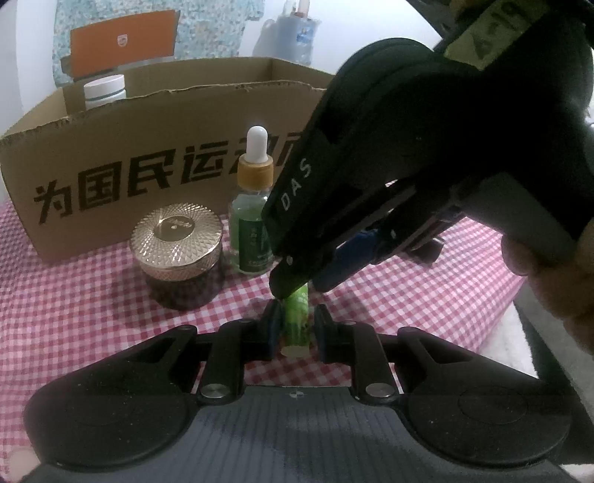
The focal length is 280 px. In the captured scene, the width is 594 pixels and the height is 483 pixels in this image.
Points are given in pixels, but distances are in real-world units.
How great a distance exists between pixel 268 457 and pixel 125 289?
0.166 m

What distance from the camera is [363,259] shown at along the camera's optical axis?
0.152 meters

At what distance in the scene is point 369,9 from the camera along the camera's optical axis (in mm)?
1479

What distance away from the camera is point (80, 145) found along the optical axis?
124mm

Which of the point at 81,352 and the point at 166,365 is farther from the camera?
the point at 81,352

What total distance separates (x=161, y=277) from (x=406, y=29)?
2576 mm

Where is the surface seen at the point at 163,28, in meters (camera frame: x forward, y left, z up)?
(0.736, 0.520, 0.829)

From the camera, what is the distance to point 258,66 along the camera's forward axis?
1.110 feet

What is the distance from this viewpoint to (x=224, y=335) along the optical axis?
0.092 m

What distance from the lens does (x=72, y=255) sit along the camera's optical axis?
0.164m

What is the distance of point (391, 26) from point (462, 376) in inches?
97.38

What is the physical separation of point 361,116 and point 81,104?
0.368 meters

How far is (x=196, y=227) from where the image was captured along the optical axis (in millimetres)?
154

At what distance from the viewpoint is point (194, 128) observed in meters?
0.164

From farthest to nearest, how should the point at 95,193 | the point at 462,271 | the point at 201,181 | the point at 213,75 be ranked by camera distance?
1. the point at 213,75
2. the point at 462,271
3. the point at 201,181
4. the point at 95,193

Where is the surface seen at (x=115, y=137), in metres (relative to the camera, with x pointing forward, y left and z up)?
(0.137, 0.114, 0.066)

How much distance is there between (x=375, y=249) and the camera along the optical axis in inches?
5.85

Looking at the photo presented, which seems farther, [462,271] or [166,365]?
[462,271]

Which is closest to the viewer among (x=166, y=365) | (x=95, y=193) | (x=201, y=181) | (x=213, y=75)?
(x=166, y=365)

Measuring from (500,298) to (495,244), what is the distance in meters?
0.090

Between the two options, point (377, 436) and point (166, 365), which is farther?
point (166, 365)

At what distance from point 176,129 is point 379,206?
0.453 ft

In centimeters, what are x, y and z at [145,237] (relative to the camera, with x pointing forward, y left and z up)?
(14.3, 8.8, 0.4)
